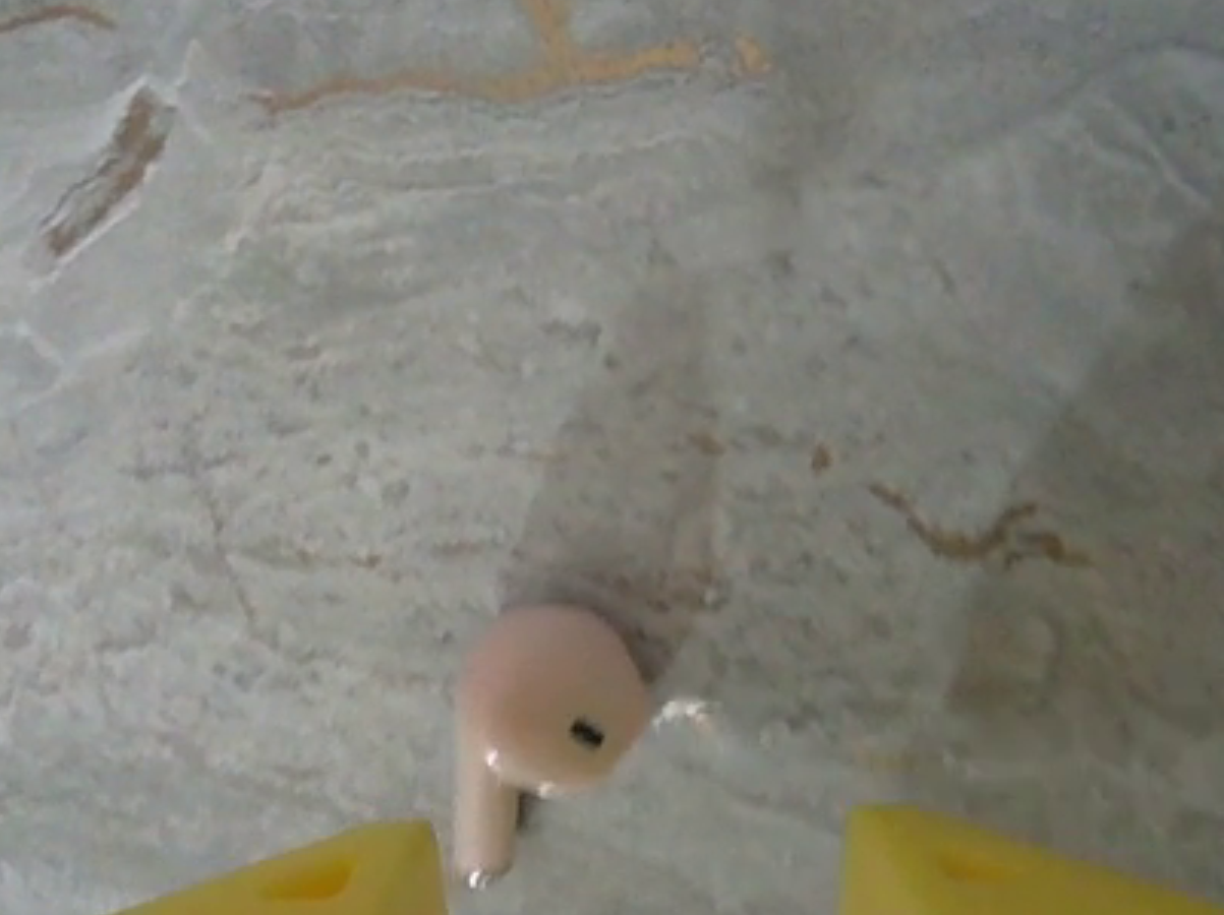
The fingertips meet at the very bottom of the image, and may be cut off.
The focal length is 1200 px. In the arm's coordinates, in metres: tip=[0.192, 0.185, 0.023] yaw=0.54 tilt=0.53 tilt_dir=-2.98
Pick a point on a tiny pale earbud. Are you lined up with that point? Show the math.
Tiny pale earbud: pixel (554, 703)
Where the gripper would land: (719, 783)
Gap right in the image ≈ -0.011 m
Gap up in the image ≈ 0.009 m
Image right, in the arm's axes = (cos(yaw), sin(yaw)) = (cos(0.54), sin(0.54)) = (0.858, 0.514)
Image up, in the arm's axes = (-sin(yaw), cos(yaw)) = (-0.514, 0.858)
Move = gap right * image right + gap up * image up = -0.011 * (0.858, 0.514) + 0.009 * (-0.514, 0.858) = (-0.014, 0.002) m
New position = tip + move = (0.192, 0.185) + (-0.014, 0.002) = (0.178, 0.187) m
Length of the move = sqrt((-0.014)^2 + 0.002^2) = 0.014 m
Lined up (within 0.02 m)? 0.014 < 0.02, so yes
